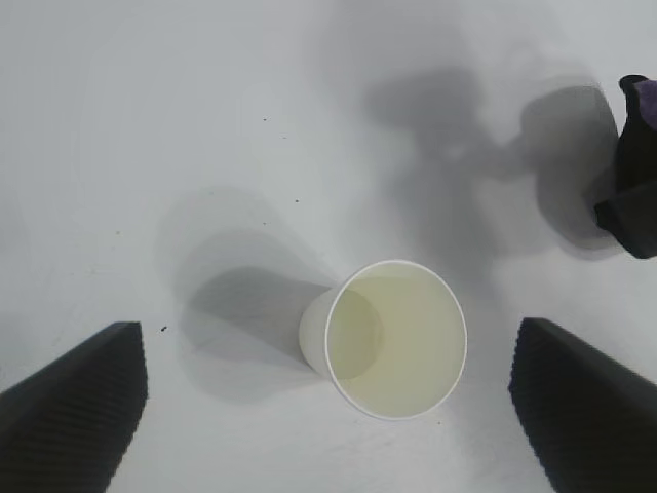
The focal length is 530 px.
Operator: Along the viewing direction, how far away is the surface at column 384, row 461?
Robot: Approx. 12.0 inches
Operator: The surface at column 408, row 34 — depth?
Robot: Approx. 13.6 inches
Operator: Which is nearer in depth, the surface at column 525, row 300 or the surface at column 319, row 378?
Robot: The surface at column 319, row 378
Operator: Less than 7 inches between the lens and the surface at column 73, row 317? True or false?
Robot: False
